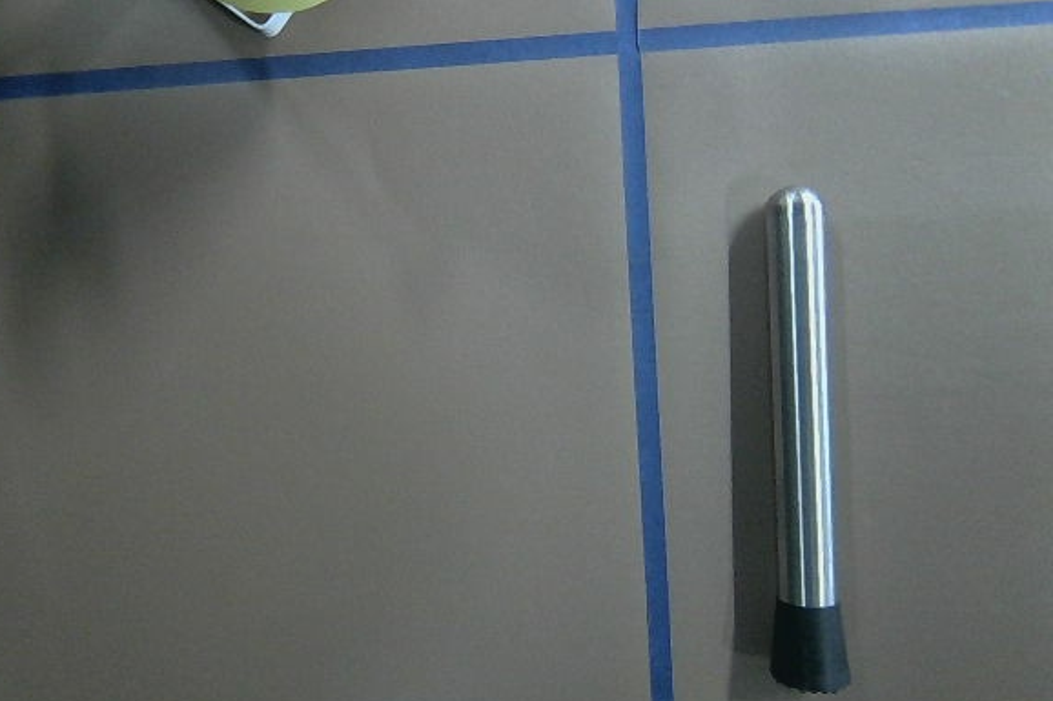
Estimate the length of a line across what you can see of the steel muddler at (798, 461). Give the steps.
True size ≈ 20.8 cm
Endpoints: (783, 190), (811, 692)
Size in the image = √((811 − 783)² + (692 − 190)²) = 503 px
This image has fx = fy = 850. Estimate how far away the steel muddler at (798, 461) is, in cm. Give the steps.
Depth = focal length × true size / size in the image = 850 × 20.8 / 503 = 35.1 cm
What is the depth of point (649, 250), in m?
0.366
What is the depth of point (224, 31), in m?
0.367
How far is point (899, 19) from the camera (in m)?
0.357
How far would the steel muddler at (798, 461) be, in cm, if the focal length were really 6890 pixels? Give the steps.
Depth = focal length × true size / size in the image = 6890 × 20.8 / 503 = 284.9 cm
